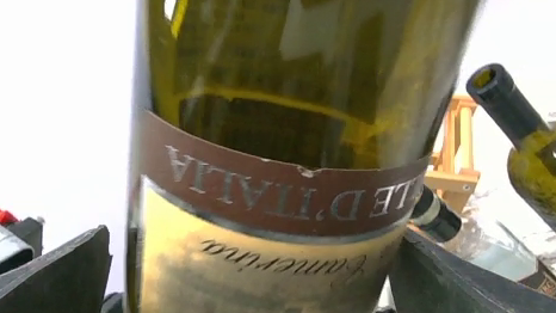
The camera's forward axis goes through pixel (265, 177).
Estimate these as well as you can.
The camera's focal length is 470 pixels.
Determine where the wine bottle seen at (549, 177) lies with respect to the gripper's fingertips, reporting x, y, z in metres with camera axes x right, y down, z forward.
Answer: (0.229, -0.020, 0.214)
